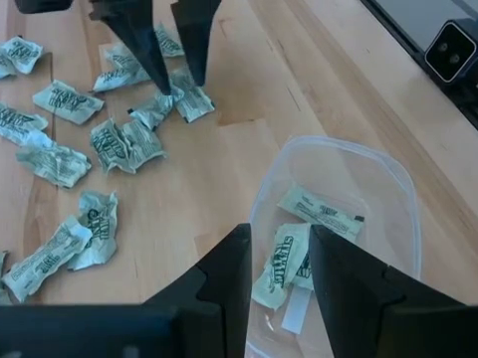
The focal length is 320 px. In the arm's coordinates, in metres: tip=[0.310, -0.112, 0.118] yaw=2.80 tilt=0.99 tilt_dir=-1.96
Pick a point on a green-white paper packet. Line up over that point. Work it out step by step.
Green-white paper packet: at (38, 267)
Going straight down, the gripper lands at: (257, 320)
Error right in the picture ~ -0.137 m
Error up in the picture ~ 0.025 m
Picture right, in the arm's axes = (cos(yaw), sin(yaw)) = (cos(2.80), sin(2.80)) = (-0.942, 0.335)
Picture up, in the arm's axes = (-sin(yaw), cos(yaw)) = (-0.335, -0.942)
Move = error right * picture right + error up * picture up = -0.137 * (-0.942, 0.335) + 0.025 * (-0.335, -0.942) = (0.121, -0.069) m
Target = tip + move = (0.310, -0.112) + (0.121, -0.069) = (0.431, -0.181) m
Distance to move = sqrt(0.121**2 + (-0.069)**2) = 0.139 m
Lined up before the move (within 0.02 m)? 0.139 >= 0.02, so no
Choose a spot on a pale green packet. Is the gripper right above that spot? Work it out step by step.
Pale green packet: at (284, 263)
Going straight down, the gripper lands at: (257, 320)
Error right in the picture ~ 0.015 m
Error up in the picture ~ 0.029 m
Picture right, in the arm's axes = (cos(yaw), sin(yaw)) = (cos(2.80), sin(2.80)) = (-0.942, 0.335)
Picture up, in the arm's axes = (-sin(yaw), cos(yaw)) = (-0.335, -0.942)
Move = error right * picture right + error up * picture up = 0.015 * (-0.942, 0.335) + 0.029 * (-0.335, -0.942) = (-0.024, -0.022) m
Target = tip + move = (0.310, -0.112) + (-0.024, -0.022) = (0.286, -0.134) m
Distance to move = sqrt((-0.024)**2 + (-0.022)**2) = 0.033 m
Lined up (within 0.02 m)? 0.033 >= 0.02, so no
